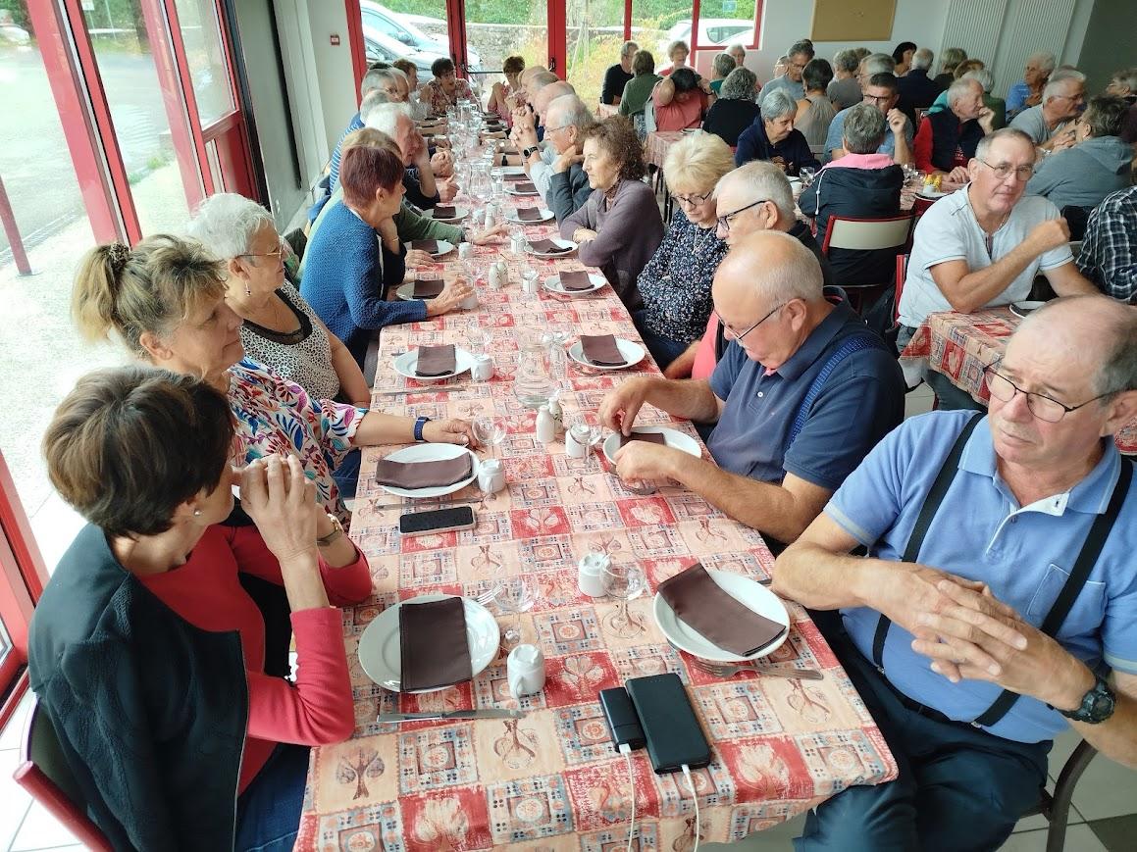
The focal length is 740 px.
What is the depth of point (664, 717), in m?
1.195
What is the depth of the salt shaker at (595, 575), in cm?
149.0
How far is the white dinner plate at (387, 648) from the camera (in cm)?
136.2
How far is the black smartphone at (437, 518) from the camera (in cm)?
171.1
